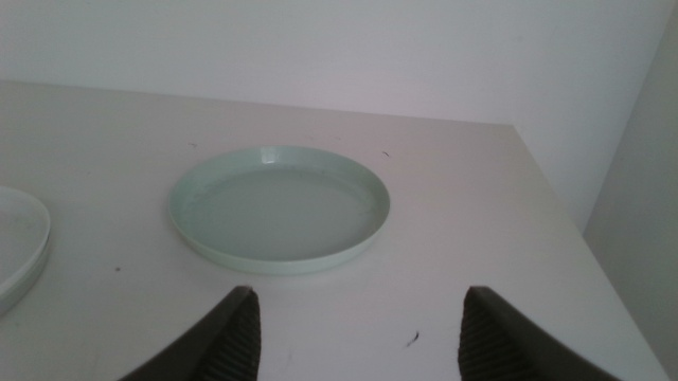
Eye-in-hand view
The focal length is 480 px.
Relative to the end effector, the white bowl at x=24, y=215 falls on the left.
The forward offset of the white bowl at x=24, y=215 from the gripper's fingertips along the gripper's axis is 25 centimeters.
